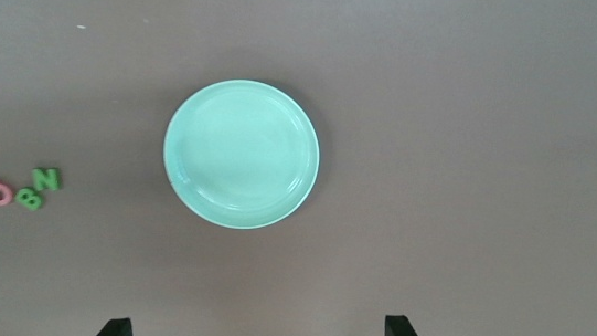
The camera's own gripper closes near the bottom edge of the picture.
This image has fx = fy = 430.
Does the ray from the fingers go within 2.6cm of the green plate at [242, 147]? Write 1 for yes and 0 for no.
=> 0
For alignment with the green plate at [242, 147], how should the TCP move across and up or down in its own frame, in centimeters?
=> 4.5cm left and 4.1cm up
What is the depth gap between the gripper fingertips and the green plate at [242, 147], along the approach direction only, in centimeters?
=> 40.8cm
